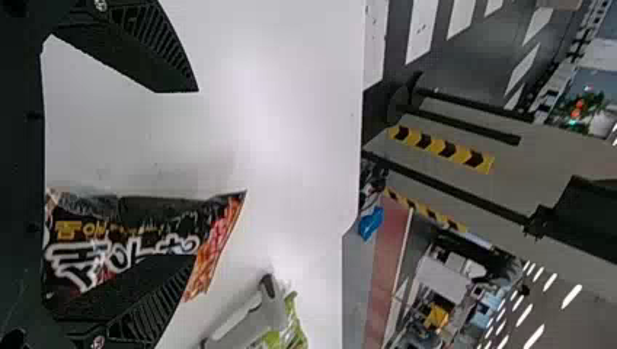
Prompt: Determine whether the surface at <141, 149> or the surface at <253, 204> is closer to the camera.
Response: surface at <141, 149>

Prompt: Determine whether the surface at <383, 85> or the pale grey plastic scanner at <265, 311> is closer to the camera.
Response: pale grey plastic scanner at <265, 311>

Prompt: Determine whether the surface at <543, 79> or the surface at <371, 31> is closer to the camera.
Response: surface at <371, 31>

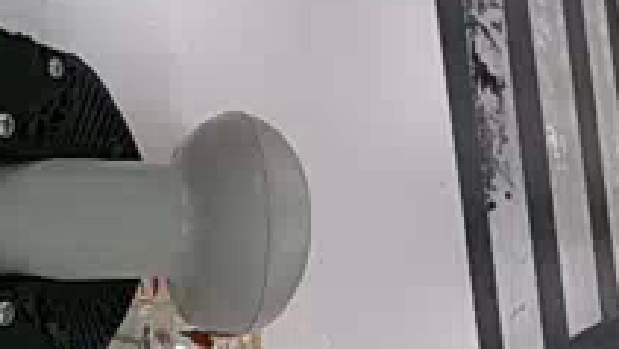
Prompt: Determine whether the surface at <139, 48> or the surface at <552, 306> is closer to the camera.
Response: surface at <139, 48>

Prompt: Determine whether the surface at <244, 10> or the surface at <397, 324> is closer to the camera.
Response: surface at <244, 10>

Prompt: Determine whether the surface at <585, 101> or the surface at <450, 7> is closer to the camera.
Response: surface at <450, 7>

